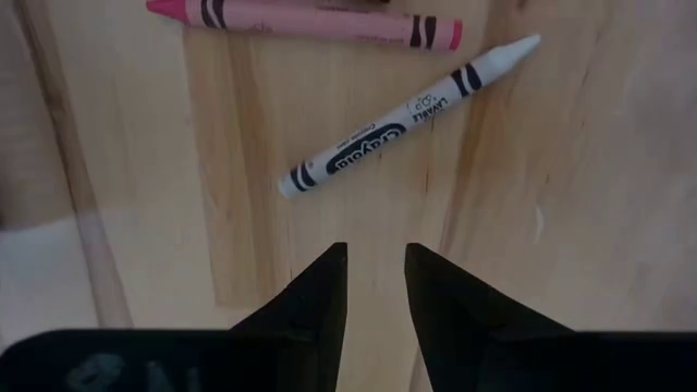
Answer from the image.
**Working up from the photo's lower edge, would the white crayon seen at column 405, row 118 be met sooner than the pink crayon seen at column 310, row 17?**
Yes

**Reading the picture as a north-up map, is the pink crayon seen at column 310, row 17 further north than the white crayon seen at column 405, row 118?**
Yes

